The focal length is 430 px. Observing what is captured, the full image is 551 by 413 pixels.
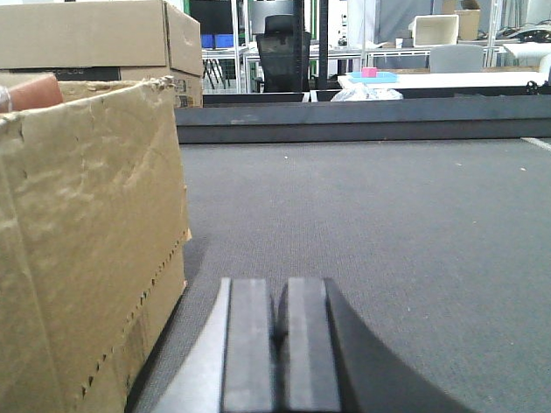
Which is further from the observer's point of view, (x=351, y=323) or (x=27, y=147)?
(x=27, y=147)

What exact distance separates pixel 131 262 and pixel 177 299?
0.387 ft

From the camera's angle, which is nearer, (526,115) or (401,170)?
(401,170)

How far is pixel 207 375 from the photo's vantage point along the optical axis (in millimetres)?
80

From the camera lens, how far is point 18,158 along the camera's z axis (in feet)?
0.558

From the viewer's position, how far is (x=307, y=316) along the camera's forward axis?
0.096 meters

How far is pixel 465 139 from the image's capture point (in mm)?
923

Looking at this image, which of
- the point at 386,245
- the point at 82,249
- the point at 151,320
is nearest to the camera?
the point at 82,249

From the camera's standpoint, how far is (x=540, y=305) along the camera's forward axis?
14.77 inches

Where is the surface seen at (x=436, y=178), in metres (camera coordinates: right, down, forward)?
(0.260, -0.046, 0.701)

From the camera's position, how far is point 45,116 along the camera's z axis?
188 millimetres

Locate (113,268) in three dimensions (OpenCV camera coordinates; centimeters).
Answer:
(-9.5, 3.6, 25.8)

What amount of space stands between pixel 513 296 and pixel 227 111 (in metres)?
0.738

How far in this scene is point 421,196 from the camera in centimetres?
62.6

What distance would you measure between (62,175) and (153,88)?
0.136 meters

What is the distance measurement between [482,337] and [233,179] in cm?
48.7

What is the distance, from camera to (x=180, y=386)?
7.7 centimetres

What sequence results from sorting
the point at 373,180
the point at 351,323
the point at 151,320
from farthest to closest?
the point at 373,180 > the point at 151,320 > the point at 351,323

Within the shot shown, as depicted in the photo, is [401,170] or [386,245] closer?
[386,245]

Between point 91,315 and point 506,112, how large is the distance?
95.2cm

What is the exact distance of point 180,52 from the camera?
0.943 metres

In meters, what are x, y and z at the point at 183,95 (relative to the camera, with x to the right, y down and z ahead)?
(-0.220, -0.264, 1.027)

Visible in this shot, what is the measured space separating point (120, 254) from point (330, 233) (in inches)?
12.29
